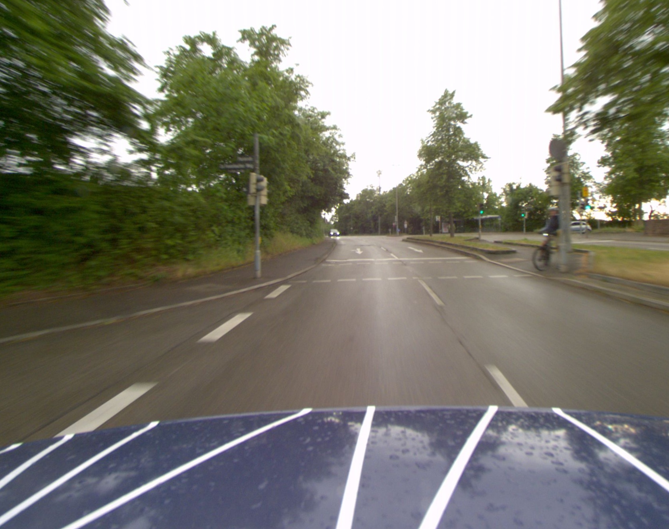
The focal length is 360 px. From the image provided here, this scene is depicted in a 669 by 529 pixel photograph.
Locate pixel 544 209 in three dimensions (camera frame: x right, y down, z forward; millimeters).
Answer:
(30986, -8040, 49355)

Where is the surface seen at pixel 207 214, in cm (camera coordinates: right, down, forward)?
(-375, -158, 1141)

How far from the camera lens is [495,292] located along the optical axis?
841 cm

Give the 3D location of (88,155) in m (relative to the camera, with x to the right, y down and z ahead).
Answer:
(-5.41, -2.47, 8.49)

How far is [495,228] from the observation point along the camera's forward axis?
57.4 m

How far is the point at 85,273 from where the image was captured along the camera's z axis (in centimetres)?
835

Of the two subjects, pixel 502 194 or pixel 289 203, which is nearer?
pixel 289 203

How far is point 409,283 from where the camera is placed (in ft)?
33.3

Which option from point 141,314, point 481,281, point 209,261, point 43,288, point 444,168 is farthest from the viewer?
point 444,168

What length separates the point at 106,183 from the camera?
859cm

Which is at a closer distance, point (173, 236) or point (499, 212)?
point (173, 236)

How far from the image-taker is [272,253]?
17.3 metres

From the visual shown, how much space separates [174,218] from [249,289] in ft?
9.93

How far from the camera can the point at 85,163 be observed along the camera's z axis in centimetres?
871

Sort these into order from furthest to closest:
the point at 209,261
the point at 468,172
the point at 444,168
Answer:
the point at 468,172, the point at 444,168, the point at 209,261

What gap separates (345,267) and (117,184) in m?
8.02

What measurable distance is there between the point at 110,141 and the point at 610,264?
13.4 metres

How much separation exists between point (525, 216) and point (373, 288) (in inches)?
2002

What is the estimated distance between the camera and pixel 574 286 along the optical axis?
25.5 ft

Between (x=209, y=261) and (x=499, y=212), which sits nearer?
(x=209, y=261)

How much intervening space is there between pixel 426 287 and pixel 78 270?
8187mm

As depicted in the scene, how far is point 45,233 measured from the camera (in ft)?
26.3

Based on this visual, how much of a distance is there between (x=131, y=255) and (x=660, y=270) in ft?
42.1
